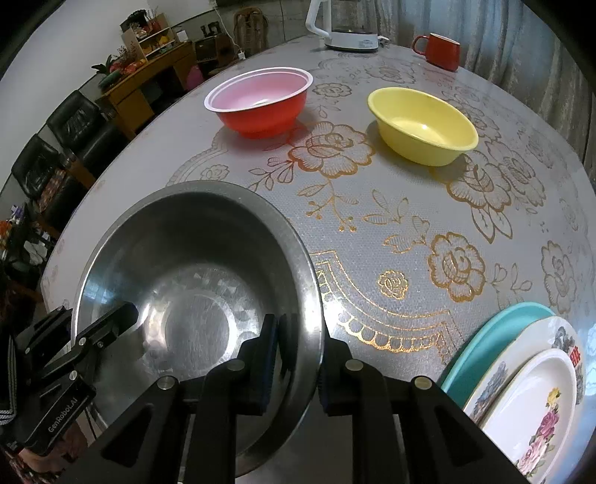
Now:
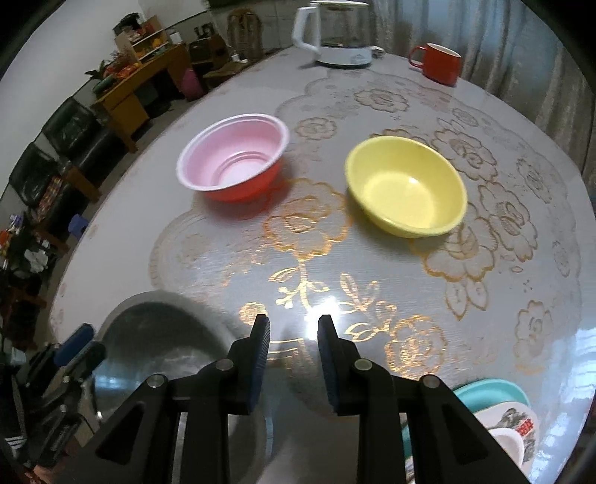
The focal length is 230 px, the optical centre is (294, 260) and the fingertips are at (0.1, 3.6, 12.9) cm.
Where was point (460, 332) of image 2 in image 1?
[494, 254]
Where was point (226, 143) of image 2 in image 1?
[250, 91]
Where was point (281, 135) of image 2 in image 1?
[305, 79]
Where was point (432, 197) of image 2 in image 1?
[446, 140]
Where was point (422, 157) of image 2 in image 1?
[433, 106]
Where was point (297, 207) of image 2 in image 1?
[321, 140]
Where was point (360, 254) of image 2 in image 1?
[386, 176]
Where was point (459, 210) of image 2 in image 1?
[473, 140]
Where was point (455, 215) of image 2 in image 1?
[470, 142]
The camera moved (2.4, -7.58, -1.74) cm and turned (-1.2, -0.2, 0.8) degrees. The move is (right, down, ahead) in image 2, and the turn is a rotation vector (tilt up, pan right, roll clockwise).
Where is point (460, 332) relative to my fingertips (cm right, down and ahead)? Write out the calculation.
Match in image 1: (494, 254)
Lens distortion: too large to triangulate
Depth by eye ≈ 16.0 cm
Right of the camera ≈ 15.1 cm
Down from the camera ≈ 6.5 cm
Offset = (right, down, depth) − fingertips = (15.1, 6.5, 16.0) − (0.1, 3.6, 12.9) = (15.0, 2.9, 3.1) cm
If I closed now, would that point be between the fingertips? no
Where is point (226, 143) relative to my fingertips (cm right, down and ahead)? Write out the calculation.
Match in image 1: (250, 91)
Lens distortion: too large to triangulate
Depth by eye ≈ 25.0 cm
Right of the camera ≈ -8.4 cm
Down from the camera ≈ -14.6 cm
Offset = (right, down, depth) − fingertips = (-8.4, -14.6, 25.0) − (0.1, 3.6, 12.9) = (-8.5, -18.2, 12.1) cm
If I closed now, would that point be between the fingertips? no
